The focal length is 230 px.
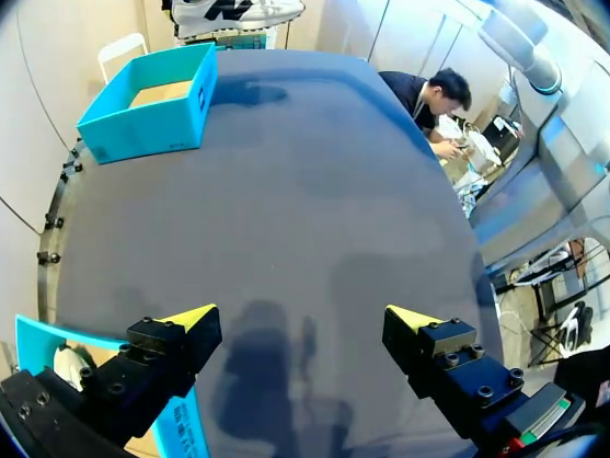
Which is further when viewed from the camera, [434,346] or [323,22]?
[323,22]

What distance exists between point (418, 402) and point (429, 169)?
1.827 ft

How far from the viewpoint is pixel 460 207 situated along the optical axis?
1.669ft

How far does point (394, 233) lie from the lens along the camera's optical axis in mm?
438

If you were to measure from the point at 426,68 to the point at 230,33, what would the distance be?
1.983m

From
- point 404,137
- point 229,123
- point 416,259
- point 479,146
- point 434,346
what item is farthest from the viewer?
point 479,146

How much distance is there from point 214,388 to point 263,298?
16.9cm

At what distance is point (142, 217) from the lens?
0.369m

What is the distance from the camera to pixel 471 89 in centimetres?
182.7

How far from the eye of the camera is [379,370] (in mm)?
315

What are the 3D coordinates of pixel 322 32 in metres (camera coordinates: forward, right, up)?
(1.550, 0.166, 1.794)

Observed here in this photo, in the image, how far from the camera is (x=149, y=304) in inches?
12.02

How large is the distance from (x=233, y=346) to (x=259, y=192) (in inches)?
10.99

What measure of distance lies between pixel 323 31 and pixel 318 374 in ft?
7.802

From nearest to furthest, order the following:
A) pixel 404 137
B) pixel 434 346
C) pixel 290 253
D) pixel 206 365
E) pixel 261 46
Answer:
pixel 434 346 < pixel 206 365 < pixel 290 253 < pixel 404 137 < pixel 261 46

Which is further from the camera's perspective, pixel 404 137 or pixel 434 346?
pixel 404 137

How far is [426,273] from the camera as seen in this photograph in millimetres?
408

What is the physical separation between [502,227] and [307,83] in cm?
84.0

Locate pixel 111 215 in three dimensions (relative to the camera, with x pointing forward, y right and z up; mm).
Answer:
(356, -402, 24)

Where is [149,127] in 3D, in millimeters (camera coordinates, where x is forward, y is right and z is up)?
(369, -325, 208)

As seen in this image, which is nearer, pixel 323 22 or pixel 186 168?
pixel 186 168

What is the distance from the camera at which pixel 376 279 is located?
0.388 metres

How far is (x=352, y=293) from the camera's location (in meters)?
0.372
